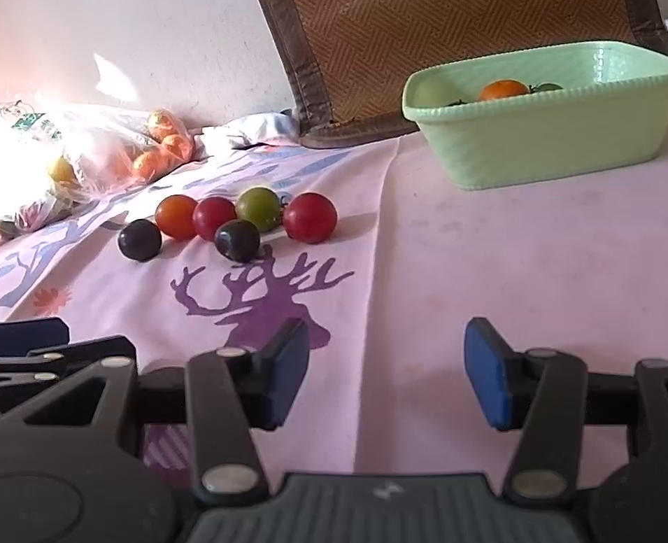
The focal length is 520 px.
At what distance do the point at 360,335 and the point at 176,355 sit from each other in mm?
83

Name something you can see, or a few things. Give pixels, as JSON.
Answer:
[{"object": "orange tomato", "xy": [503, 89]}]

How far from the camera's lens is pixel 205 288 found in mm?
269

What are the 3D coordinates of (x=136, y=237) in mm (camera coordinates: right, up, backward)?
(-126, 19, -315)

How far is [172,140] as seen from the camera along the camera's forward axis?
53.4 centimetres

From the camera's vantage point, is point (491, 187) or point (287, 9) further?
point (287, 9)

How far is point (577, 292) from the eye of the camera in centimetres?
18.3

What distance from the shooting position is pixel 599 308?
17.1cm

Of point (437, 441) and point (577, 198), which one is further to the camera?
point (577, 198)

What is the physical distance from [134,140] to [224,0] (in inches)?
6.86

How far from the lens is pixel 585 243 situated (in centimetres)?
20.6

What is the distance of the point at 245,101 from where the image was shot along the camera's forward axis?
544 millimetres

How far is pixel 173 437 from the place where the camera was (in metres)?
0.17

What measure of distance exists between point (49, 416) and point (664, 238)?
0.22 meters

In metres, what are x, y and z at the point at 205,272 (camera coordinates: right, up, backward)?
(-0.071, -0.001, -0.282)

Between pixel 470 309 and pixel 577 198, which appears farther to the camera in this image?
pixel 577 198

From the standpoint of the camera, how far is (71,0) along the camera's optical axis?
0.51 meters

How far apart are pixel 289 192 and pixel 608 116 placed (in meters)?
0.21
